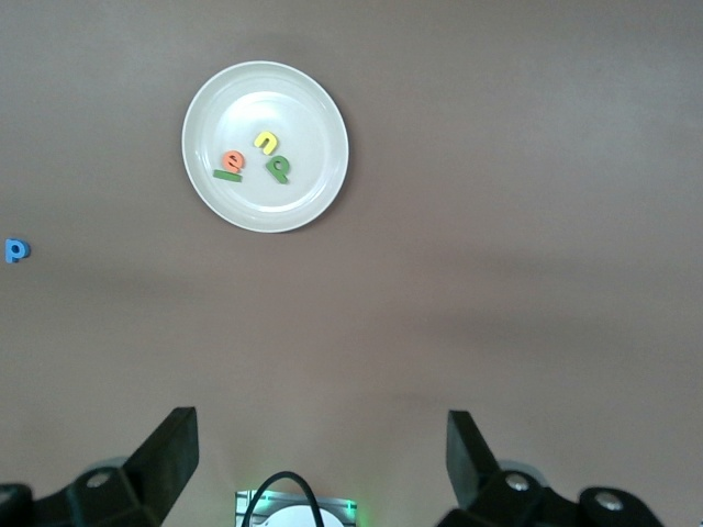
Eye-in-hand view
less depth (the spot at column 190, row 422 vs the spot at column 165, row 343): the spot at column 190, row 422
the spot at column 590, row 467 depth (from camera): 654 mm
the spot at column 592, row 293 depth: 581 mm
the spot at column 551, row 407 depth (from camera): 628 mm
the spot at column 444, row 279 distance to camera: 577 mm
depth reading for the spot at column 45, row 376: 622 mm
